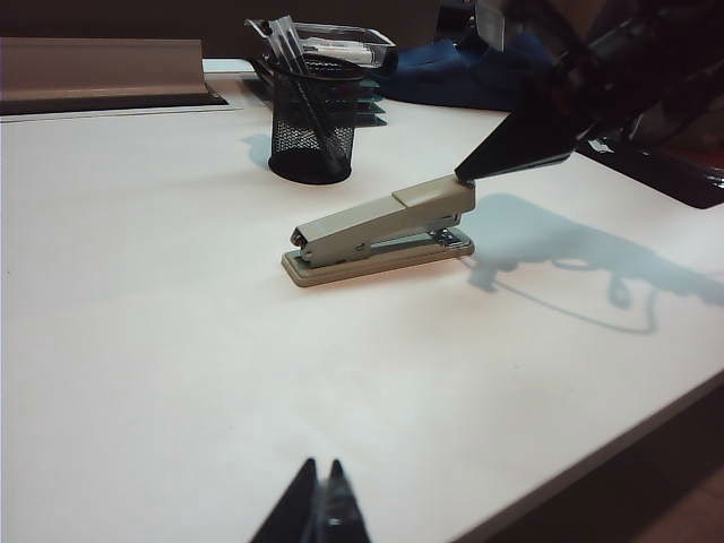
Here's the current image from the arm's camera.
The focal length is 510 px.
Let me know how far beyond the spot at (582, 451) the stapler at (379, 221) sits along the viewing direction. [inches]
The additional distance from the camera to the stapler at (379, 221), beyond the spot at (582, 451), is 3.8 inches.
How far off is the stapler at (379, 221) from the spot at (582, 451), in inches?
The distance separating the spot at (582, 451) and the stapler at (379, 221) is roughly 7.6 inches.
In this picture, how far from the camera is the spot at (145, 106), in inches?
The depth of the spot at (145, 106) is 23.6 inches.
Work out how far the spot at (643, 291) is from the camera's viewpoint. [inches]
The camera sees the spot at (643, 291) at a depth of 16.2 inches.
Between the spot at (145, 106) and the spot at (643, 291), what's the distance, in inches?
The distance of the spot at (145, 106) from the spot at (643, 291) is about 21.8 inches.
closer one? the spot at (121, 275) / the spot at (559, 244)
Weighing the spot at (121, 275) against the spot at (559, 244) for camera distance, the nearer is the spot at (121, 275).
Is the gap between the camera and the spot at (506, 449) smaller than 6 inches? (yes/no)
No
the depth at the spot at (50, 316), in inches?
From the lens, the spot at (50, 316) is about 11.8 inches away.
